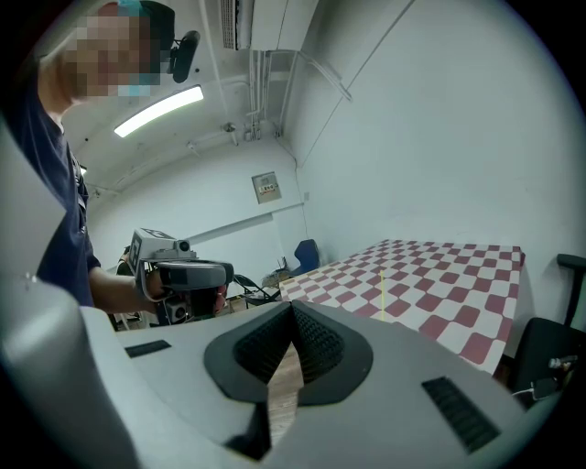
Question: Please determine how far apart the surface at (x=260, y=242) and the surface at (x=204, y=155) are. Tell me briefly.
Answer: Between the surface at (x=260, y=242) and the surface at (x=204, y=155), the distance is 2111 mm.

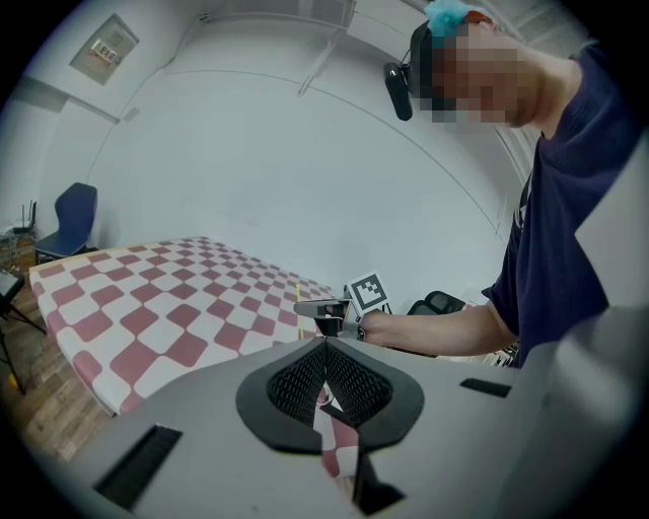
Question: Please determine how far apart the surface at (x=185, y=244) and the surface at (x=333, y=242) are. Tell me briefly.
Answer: Between the surface at (x=185, y=244) and the surface at (x=333, y=242), the distance is 902 mm.

